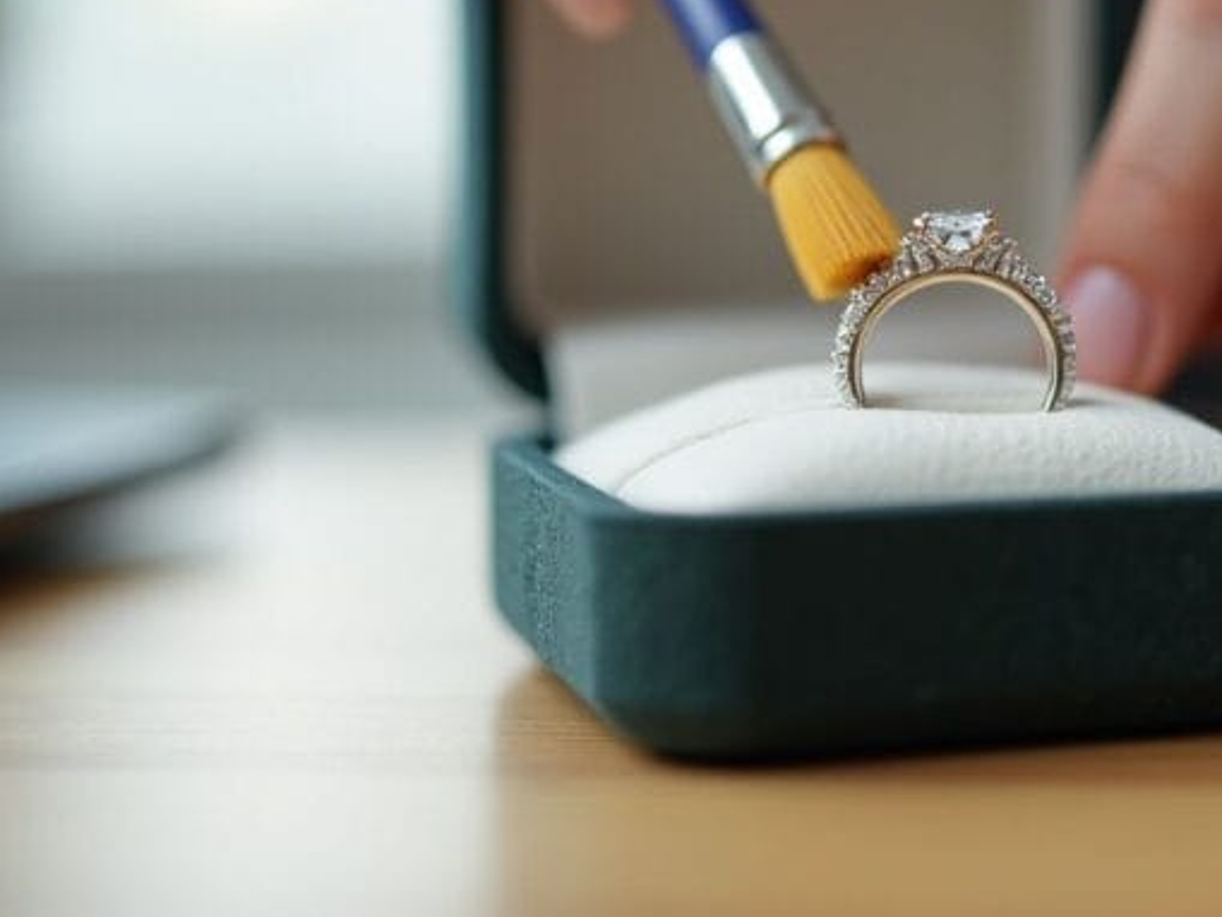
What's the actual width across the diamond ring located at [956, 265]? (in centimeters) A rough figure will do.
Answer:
2 cm
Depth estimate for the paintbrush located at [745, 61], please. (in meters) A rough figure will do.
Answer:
0.31 m
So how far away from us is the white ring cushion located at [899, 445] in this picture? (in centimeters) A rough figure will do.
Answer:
25 cm
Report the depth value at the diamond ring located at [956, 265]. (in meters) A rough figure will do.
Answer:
0.27 m
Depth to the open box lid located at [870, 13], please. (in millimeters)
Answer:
401 mm
